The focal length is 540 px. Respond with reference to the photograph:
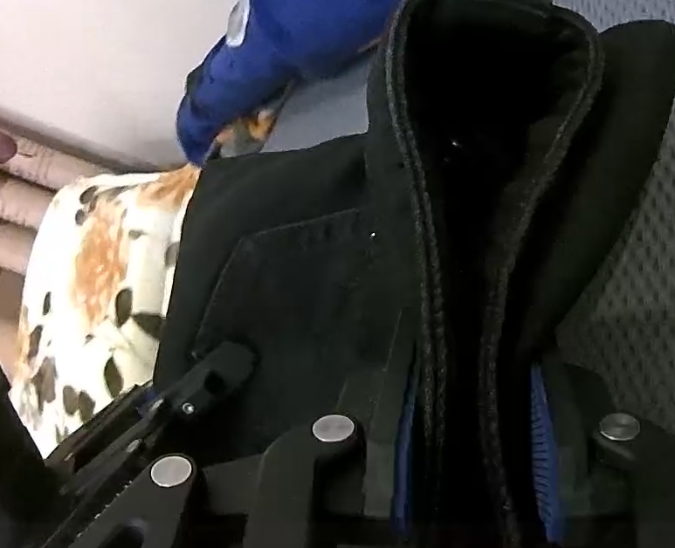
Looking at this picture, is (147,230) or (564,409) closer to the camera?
(564,409)

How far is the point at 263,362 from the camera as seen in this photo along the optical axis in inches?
8.64

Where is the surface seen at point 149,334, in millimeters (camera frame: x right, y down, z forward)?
(-244, 83, 666)

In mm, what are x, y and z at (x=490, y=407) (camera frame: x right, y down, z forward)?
(26, 24, 91)

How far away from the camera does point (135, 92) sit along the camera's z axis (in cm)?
71.7

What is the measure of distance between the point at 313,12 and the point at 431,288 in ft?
0.812

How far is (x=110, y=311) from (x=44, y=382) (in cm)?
20.0

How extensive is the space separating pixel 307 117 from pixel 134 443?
12.21 inches

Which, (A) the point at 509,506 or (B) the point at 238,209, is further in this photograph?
(B) the point at 238,209

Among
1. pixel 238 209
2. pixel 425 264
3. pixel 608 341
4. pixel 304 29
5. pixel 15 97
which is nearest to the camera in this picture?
pixel 425 264

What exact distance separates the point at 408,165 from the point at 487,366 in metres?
0.041

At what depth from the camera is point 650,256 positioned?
0.145m

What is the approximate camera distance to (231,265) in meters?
0.239

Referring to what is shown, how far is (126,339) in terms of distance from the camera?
0.664m

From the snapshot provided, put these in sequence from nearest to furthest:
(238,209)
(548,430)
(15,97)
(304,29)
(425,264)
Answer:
1. (548,430)
2. (425,264)
3. (238,209)
4. (304,29)
5. (15,97)

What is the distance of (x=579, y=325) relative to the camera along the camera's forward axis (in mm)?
166

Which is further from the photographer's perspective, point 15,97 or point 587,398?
point 15,97

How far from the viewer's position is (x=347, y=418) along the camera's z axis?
0.284ft

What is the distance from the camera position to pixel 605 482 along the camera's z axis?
2.70 inches

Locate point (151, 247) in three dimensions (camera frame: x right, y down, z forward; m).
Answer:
(-0.243, -0.026, 0.672)

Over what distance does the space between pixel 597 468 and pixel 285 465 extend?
0.152 feet

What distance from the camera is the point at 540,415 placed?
0.271ft

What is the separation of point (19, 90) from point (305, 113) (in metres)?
0.700
